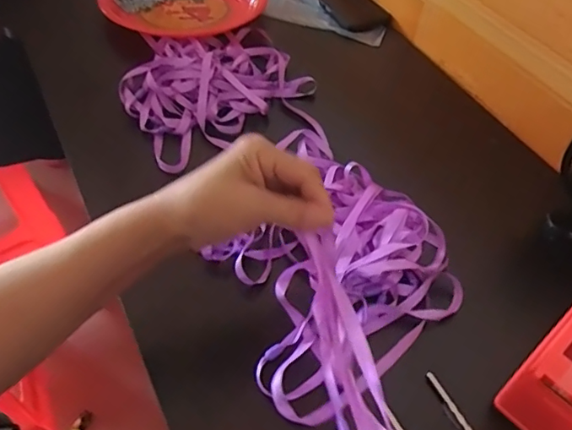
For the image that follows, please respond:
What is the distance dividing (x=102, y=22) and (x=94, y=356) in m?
0.696

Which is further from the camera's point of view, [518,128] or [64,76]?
[64,76]

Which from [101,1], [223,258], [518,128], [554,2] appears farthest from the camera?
[101,1]

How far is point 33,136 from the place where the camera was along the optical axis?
43.86 inches

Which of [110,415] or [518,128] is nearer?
[518,128]

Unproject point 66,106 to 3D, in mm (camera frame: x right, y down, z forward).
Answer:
(-334, -166, 836)

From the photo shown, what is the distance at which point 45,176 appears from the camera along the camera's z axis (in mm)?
1196

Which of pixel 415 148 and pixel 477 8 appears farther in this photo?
pixel 415 148

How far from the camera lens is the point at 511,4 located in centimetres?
63.6

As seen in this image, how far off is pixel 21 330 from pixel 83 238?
0.071 m

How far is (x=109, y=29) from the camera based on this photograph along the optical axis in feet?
2.732

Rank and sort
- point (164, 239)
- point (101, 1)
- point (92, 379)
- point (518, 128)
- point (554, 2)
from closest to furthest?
point (164, 239) → point (554, 2) → point (518, 128) → point (101, 1) → point (92, 379)

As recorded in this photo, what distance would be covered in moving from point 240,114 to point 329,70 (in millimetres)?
257

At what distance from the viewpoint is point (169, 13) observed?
0.790 meters

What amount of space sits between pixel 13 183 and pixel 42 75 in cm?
45.9

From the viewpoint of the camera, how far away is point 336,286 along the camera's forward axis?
36.4 centimetres

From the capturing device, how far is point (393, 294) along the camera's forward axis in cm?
48.5

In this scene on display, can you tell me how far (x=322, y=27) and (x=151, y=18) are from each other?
0.253 m

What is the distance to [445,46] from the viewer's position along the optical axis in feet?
2.458

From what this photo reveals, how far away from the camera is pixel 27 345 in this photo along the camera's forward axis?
368 mm

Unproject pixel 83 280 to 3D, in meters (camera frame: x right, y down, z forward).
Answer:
(-0.134, 0.044, 0.366)

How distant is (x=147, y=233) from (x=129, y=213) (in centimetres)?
1.8

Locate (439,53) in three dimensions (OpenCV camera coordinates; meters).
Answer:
(0.221, -0.231, 0.760)
